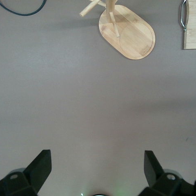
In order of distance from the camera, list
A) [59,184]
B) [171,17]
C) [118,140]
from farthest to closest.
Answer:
[59,184] → [118,140] → [171,17]

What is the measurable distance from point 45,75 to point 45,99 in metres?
0.095

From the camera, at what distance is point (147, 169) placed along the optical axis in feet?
0.439

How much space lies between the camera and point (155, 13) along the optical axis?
21.66 inches

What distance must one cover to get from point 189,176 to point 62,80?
2.212 ft

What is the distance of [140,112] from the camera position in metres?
0.621

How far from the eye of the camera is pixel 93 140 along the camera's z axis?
2.160 ft

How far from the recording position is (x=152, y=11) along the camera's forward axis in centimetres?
55.0

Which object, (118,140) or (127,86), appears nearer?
(127,86)

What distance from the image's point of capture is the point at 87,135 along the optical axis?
65.6 centimetres

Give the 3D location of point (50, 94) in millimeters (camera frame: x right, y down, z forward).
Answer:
(-185, -15, 634)

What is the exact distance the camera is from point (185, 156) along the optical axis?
64.3 cm

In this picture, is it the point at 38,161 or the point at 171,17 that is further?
the point at 171,17

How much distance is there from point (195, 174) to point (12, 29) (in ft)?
3.090

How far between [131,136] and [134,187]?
0.246m

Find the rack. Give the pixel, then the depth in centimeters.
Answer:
(124, 29), 55.9 centimeters

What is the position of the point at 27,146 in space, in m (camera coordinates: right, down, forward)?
(-0.300, 0.206, 0.685)

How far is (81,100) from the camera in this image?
0.630m
